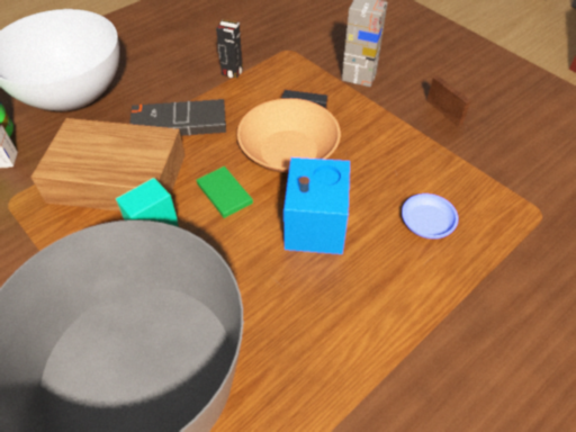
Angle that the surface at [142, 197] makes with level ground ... 0 degrees
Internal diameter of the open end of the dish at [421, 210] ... 2.0 in
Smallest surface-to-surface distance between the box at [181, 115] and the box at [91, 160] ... 0.7 in
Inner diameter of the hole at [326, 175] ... 1.0 in
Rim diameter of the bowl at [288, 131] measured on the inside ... 4.3 in
